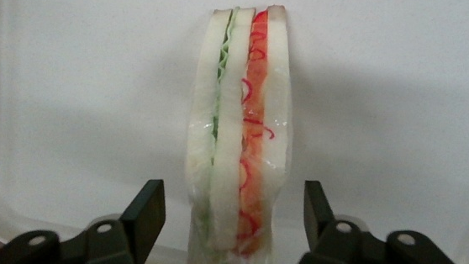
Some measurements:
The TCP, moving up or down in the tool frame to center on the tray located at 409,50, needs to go 6.8 centimetres up.
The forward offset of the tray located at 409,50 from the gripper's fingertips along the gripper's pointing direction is 6.0 centimetres.
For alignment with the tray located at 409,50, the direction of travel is right.
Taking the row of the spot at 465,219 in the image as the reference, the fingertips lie above it.
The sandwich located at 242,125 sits 3.6 centimetres from the gripper's fingertips.
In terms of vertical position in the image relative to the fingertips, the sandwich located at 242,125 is further up.
